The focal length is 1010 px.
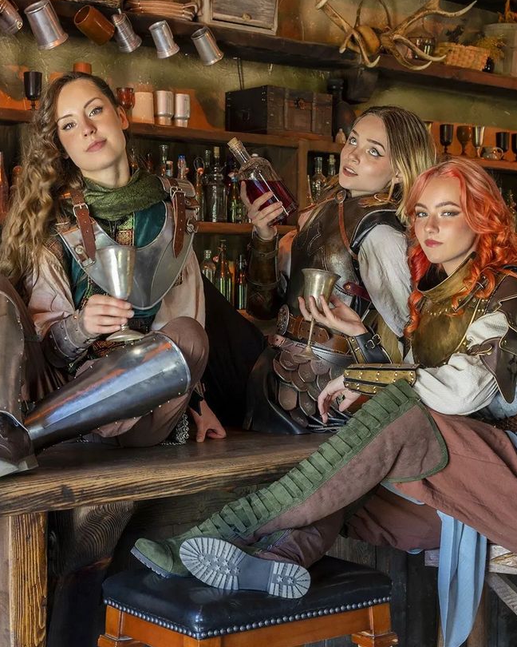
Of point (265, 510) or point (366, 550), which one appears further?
point (366, 550)

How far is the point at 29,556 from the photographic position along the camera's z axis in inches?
74.6

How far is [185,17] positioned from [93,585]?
2489mm

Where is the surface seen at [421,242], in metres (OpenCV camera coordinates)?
(0.40, -0.20, 2.46)

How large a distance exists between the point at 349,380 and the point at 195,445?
401 millimetres

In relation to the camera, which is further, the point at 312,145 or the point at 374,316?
the point at 312,145

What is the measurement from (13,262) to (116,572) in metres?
0.79

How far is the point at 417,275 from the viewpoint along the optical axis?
8.51ft

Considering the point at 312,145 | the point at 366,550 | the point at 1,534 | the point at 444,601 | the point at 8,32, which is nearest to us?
the point at 1,534

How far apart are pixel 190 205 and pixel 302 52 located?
6.41 ft

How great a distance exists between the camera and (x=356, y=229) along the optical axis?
267 centimetres

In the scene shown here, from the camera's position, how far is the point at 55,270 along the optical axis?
247cm

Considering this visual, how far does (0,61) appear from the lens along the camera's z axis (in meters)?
3.95

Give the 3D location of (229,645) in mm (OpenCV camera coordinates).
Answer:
(-50, 556, 1755)

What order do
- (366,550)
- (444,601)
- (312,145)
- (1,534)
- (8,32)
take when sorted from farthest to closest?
(312,145), (8,32), (366,550), (444,601), (1,534)

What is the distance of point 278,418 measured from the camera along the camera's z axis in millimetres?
2675

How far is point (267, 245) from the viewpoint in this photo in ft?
9.25

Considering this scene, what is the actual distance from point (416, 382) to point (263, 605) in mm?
682

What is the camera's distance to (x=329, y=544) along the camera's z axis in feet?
7.01

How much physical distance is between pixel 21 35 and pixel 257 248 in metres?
1.73

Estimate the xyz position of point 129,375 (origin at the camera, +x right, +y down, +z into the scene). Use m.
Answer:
(-0.27, 0.11, 2.13)

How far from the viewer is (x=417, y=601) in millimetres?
2869

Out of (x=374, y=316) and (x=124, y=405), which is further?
(x=374, y=316)
